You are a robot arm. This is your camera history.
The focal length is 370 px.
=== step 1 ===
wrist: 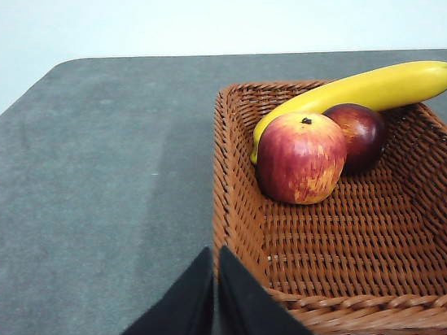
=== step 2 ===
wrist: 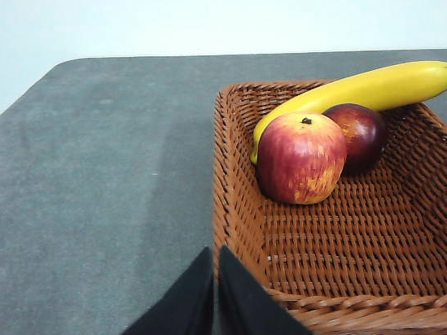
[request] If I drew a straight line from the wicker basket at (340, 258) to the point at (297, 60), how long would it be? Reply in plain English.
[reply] I get 500 millimeters.
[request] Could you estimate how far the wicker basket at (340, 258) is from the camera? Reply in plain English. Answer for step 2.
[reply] Estimated at 266 millimeters.
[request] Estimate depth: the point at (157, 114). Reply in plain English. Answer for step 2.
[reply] I'd estimate 492 millimeters.
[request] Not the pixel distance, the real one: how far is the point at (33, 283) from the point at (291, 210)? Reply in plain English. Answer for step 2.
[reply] Around 203 millimeters.
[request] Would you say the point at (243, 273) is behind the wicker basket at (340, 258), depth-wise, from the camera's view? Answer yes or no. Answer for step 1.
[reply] no
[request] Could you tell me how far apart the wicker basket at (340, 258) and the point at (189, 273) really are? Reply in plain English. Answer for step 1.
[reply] That's roughly 193 millimeters.
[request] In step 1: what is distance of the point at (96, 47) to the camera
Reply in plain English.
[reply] Roughly 701 millimeters from the viewpoint.
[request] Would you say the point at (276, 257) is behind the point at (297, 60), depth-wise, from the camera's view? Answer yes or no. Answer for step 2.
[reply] no
